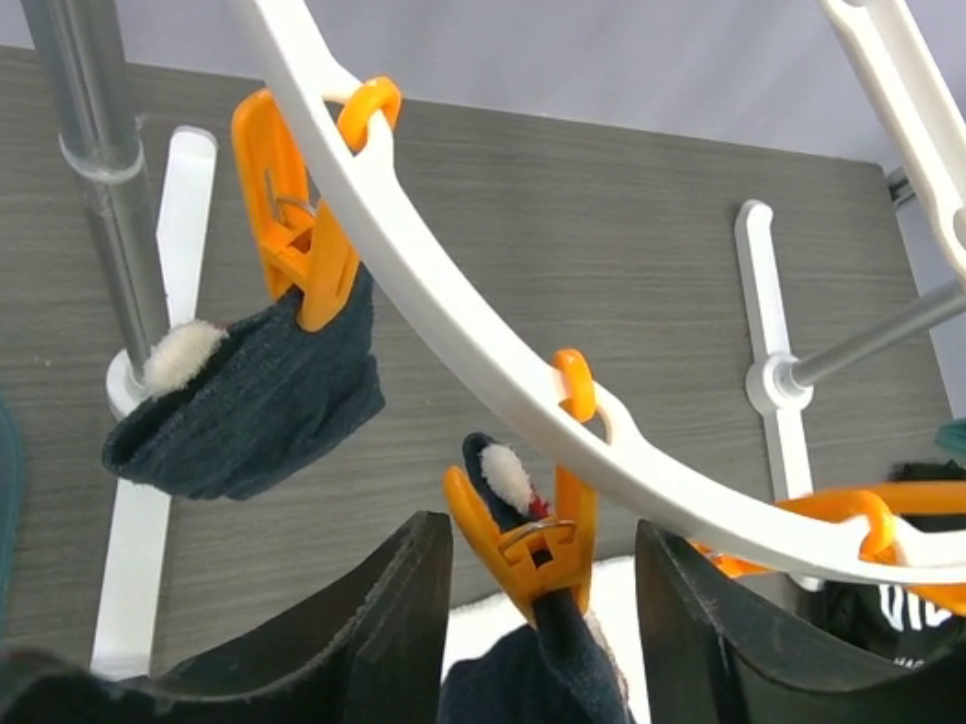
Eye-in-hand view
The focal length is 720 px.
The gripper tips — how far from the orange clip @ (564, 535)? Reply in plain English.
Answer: Straight-line range from the fingertips to the orange clip @ (564, 535): 0.6 cm.
